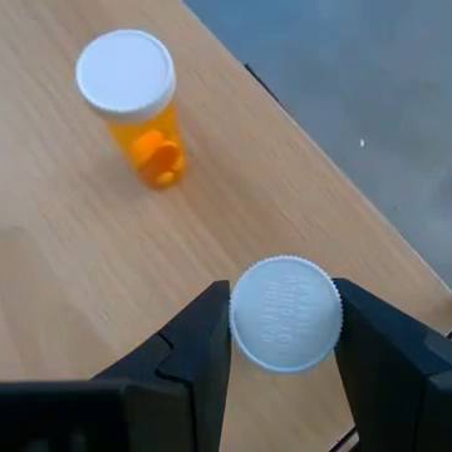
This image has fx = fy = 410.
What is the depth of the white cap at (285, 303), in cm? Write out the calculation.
Real size ≈ 2.6 cm
Opposite edges: (285, 256), (285, 372)
Apparent size = 372 − 256 = 116 px
Depth = focal length × real size / apparent size = 410 × 2.6 / 116 = 9.2 cm
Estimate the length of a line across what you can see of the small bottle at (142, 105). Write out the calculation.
Real size ≈ 2.3 cm
Opposite edges: (109, 128), (174, 84)
Apparent size = √((174 − 109)² + (128 − 84)²) = 78 px
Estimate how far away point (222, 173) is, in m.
0.169
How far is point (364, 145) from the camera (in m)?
1.303
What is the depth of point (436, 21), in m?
1.445
